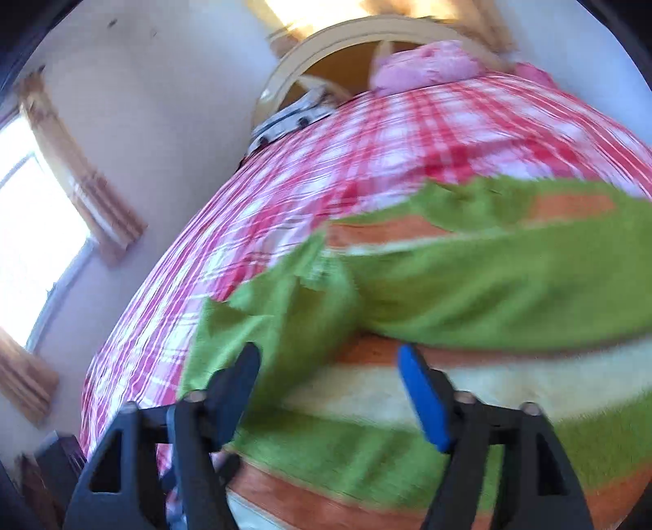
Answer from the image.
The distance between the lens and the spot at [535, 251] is 5.4 inches.
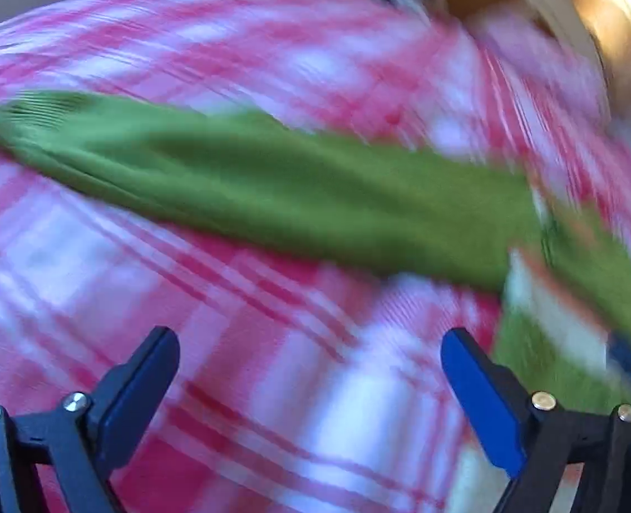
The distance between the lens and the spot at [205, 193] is 6.2 inches.
